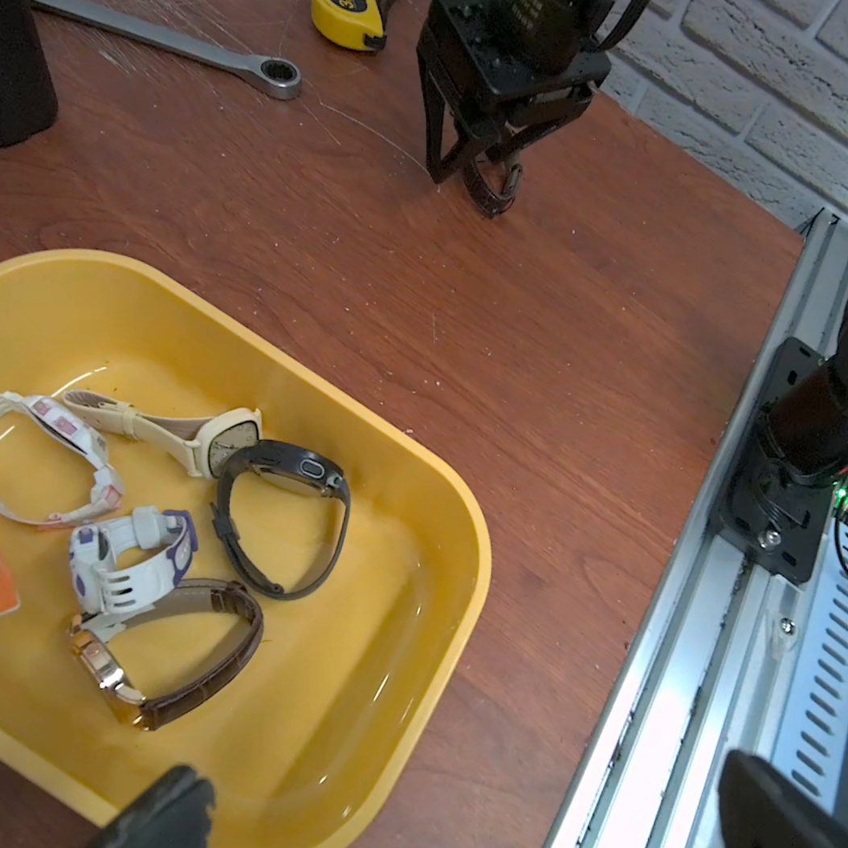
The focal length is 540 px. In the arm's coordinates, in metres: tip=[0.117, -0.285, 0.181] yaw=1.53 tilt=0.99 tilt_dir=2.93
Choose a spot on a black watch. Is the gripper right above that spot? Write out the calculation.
Black watch: pixel (287, 465)
Spot straight below the gripper: (396, 772)
Gap right in the image: about -0.055 m
Gap up in the image: about 0.117 m
Image right, in the arm's axes = (cos(yaw), sin(yaw)) = (cos(1.53), sin(1.53)) = (0.041, 0.999)
Image up, in the arm's axes = (-sin(yaw), cos(yaw)) = (-0.999, 0.041)
Move = gap right * image right + gap up * image up = -0.055 * (0.041, 0.999) + 0.117 * (-0.999, 0.041) = (-0.119, -0.050) m
Target = tip + move = (0.117, -0.285) + (-0.119, -0.050) = (-0.002, -0.335) m
Length of the move = sqrt((-0.119)^2 + (-0.050)^2) = 0.129 m
Lined up (within 0.02 m)? 0.129 >= 0.02, so no
